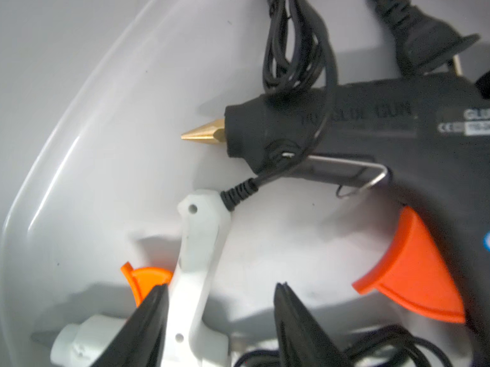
Trimming one side off the image so that the part of the light grey storage box at (x=52, y=118) is cut out, which side goes, the right or left? -> left
Of the left or right border of the picture, which does the light grey storage box at (x=52, y=118) sit nearer to? -> left
Sorting the image centre and the black glue gun at (x=382, y=134) by x ascending, which comes first, the centre or the object? -> the centre
Tap the black glue gun at (x=382, y=134) on its side nearest the small white glue gun at (x=200, y=250). Does it scoot left or right as the camera sees it? -> right
